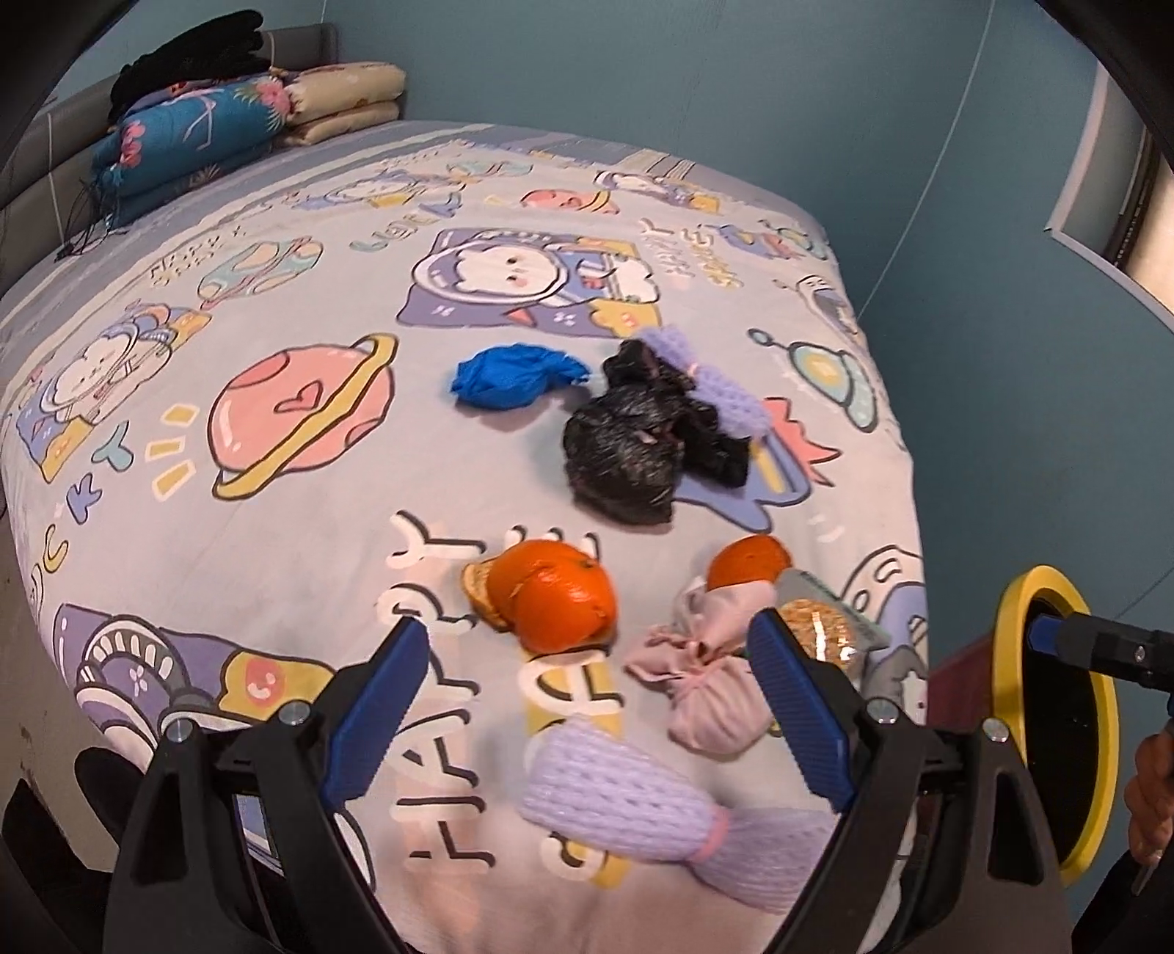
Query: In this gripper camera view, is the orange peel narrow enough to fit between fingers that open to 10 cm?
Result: yes
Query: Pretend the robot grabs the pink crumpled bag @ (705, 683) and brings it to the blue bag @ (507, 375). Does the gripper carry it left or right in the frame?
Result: left
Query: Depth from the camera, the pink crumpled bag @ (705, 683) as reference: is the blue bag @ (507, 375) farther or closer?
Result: farther
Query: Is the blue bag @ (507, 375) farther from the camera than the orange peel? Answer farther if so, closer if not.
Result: farther
